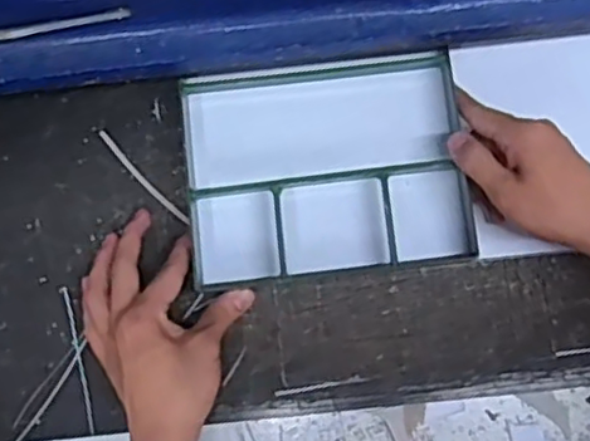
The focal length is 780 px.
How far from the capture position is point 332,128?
0.616 metres

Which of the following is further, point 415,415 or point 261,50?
point 415,415

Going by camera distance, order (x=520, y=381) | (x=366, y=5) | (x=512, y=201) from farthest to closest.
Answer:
(x=520, y=381), (x=512, y=201), (x=366, y=5)

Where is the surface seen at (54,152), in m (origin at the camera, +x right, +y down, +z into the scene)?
(-0.187, -0.054, 0.618)

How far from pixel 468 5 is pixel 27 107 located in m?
0.354

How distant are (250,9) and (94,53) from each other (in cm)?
9.9

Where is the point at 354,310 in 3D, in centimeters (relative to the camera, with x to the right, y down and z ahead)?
(4.4, 6.6, 58.3)

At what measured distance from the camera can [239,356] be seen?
585mm

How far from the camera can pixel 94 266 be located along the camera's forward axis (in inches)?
23.01

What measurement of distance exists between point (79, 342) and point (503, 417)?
322 millimetres

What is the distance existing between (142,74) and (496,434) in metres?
0.368

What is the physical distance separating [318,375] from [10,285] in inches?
9.52

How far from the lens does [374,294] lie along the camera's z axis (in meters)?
0.586

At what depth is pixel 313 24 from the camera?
1.580 ft

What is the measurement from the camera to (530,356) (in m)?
0.577

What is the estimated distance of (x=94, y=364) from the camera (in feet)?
1.934

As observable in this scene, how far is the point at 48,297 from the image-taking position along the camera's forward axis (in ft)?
1.969

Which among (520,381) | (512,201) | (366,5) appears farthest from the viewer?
(520,381)

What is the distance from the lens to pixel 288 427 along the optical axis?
60.1 centimetres

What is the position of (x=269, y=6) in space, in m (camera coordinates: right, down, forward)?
(-0.015, -0.132, 0.476)

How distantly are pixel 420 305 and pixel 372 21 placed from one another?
0.221 metres

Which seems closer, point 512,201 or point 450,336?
point 512,201
